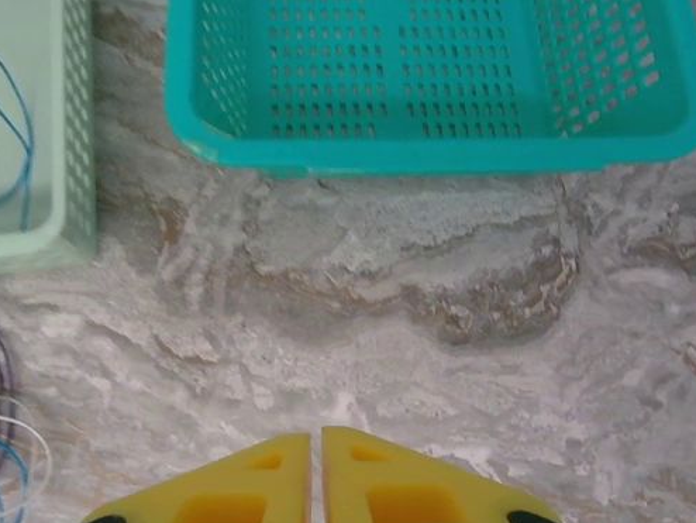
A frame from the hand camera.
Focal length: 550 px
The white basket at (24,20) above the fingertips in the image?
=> Yes.
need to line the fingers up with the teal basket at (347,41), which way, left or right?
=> For the teal basket at (347,41), it's right.
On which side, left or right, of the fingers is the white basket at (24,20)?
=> Left, I think.
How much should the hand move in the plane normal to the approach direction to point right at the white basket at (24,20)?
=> Shift 19.4 cm to the left and 5.3 cm up.
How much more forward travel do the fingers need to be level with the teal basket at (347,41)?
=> That'd be 33.4 cm.
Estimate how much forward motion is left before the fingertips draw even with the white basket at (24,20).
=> 33.2 cm ahead.
